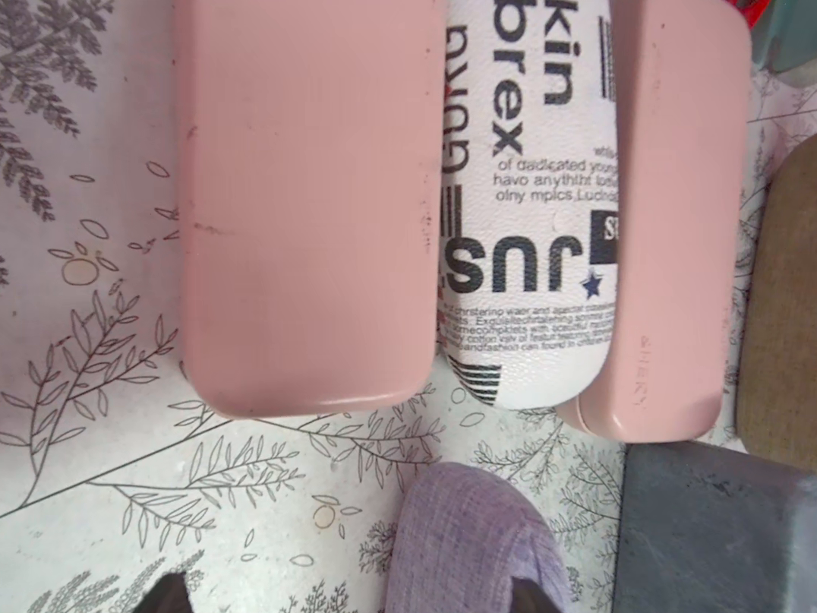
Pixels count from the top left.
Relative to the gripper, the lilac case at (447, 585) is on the right.
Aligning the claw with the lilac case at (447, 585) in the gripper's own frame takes 0.9 inches to the right and 1.6 inches down.
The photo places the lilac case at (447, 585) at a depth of 5.5 inches.
